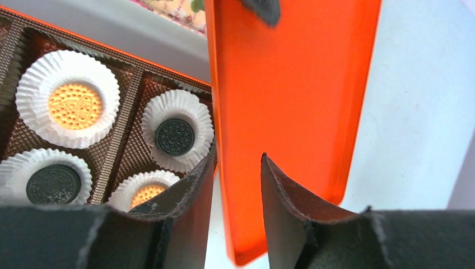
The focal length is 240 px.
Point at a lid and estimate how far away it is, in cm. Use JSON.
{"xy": [289, 69], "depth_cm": 22.5}
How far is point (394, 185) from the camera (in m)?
0.425
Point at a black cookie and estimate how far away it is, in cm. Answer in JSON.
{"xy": [53, 186], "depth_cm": 24.6}
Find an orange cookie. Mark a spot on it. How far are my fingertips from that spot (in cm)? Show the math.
Where the fingertips would meet: pixel (236, 162), depth ≈ 14.9 cm
Orange cookie: pixel (74, 103), depth ≈ 25.0 cm
Forward = object depth − fingertip depth = 25.0 − 14.9 = 10.1 cm
Right of the fingertips ≈ -17.1 cm
Down from the fingertips ≈ -4.9 cm
Straight-line distance = √(forward² + right² + down²) = √(10.1² + (-17.1)² + (-4.9)²) = 20.5 cm
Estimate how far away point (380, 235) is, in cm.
3.1
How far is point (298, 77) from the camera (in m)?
0.235
